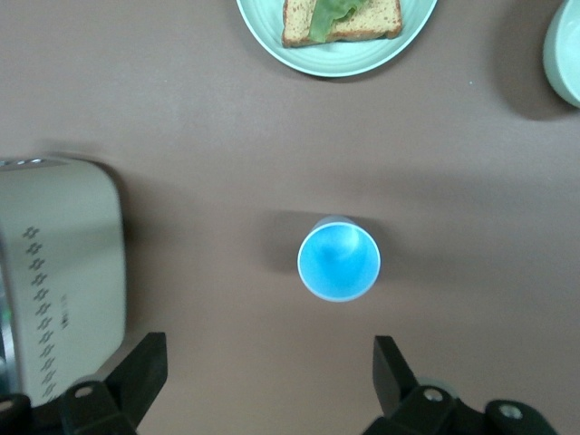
- I'm trying to aim at the bread slice — tell me the sideways and up/down shift.
A) left by 4 inches and up by 9 inches B) right by 4 inches and up by 9 inches C) left by 4 inches and down by 9 inches D) right by 4 inches and down by 9 inches
- B)
- Measured only along the gripper's pointing direction, how far away from the fingertips is the blue cup?
A) 19 inches B) 10 inches
- B)
- i need the depth for the bread slice
A) 25 inches B) 13 inches C) 47 inches
- B)
- gripper has to go left to reach the blue cup?
A) No B) Yes
- A)
